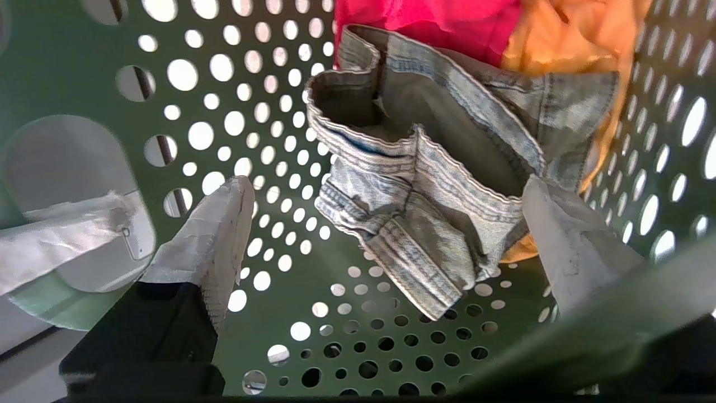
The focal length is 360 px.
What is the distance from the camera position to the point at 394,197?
23.6 centimetres

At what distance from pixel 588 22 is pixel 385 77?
13.7 cm

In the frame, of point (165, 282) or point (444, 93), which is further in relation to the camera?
point (444, 93)

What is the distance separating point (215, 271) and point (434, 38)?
0.755ft

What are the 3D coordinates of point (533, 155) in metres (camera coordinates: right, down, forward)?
(0.095, -0.026, 0.197)

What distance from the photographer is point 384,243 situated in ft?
0.787

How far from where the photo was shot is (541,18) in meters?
0.234

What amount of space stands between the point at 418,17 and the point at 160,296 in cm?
24.8

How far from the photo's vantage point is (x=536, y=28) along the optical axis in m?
0.237

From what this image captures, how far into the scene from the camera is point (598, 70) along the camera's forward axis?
0.762ft

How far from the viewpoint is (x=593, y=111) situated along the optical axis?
21.8 cm

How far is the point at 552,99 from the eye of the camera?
0.216 m

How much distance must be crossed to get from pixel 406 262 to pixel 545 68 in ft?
0.524

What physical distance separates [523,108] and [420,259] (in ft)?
0.375

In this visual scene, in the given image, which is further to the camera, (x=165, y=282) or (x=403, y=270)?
(x=403, y=270)

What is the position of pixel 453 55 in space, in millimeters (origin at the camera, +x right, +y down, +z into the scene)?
(62, -99, 239)

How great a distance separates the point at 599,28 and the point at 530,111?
0.080 meters

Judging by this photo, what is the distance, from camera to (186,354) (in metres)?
0.073

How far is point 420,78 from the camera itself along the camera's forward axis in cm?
24.5

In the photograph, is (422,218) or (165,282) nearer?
(165,282)

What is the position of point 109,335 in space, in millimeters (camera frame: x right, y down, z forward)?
(-45, 24, 65)
